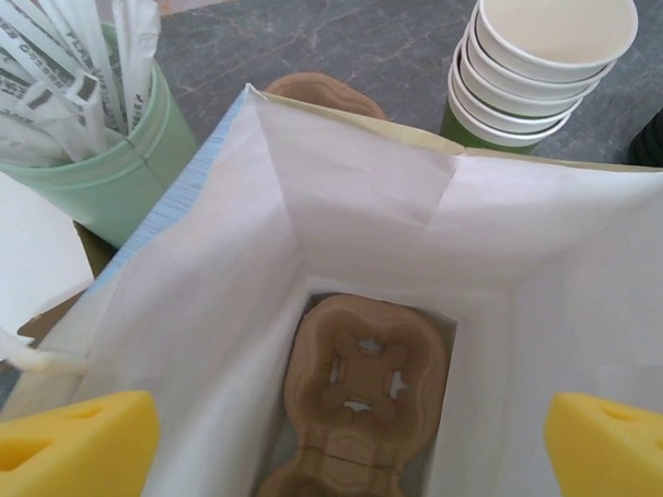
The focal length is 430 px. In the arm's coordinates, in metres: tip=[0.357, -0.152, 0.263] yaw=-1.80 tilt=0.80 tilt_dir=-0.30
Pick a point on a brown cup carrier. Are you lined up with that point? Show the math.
Brown cup carrier: pixel (367, 405)
Going straight down, the gripper lands at: (332, 410)
Offset right in the picture ≈ 0.026 m
Offset up in the picture ≈ 0.003 m
Picture right, in the arm's axes = (cos(yaw), sin(yaw)) = (cos(-1.80), sin(-1.80)) = (-0.227, -0.974)
Picture up, in the arm's axes = (-sin(yaw), cos(yaw)) = (0.974, -0.227)
Move = offset right × picture right + offset up × picture up = 0.026 × (-0.227, -0.974) + 0.003 × (0.974, -0.227) = (-0.003, -0.026) m
Goal = tip + move = (0.357, -0.152) + (-0.003, -0.026) = (0.354, -0.178) m
Distance to move = √((-0.003)² + (-0.026)²) = 0.026 m
Lined up (within 0.02 m)? 0.026 ≥ 0.02, so no
